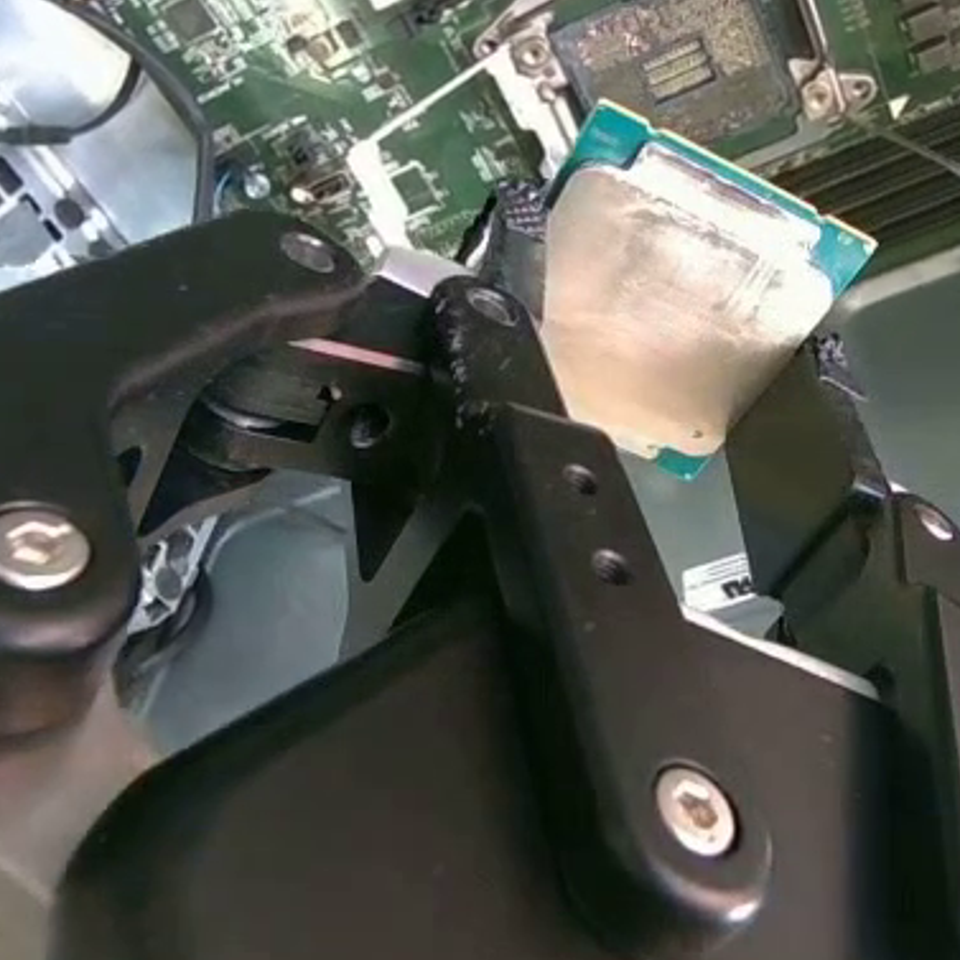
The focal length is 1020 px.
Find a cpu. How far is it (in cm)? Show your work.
Location: (686, 294)
Endpoints: (545, 236), (782, 361)
Apparent size = √((782 - 545)² + (361 - 236)²) = 268 px
True size ≈ 4.0 cm
Depth = focal length · true size / apparent size = 1020 · 4.0 / 268 = 15.2 cm
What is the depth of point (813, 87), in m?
0.291
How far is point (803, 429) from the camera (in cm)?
14.1
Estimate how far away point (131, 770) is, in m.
0.061
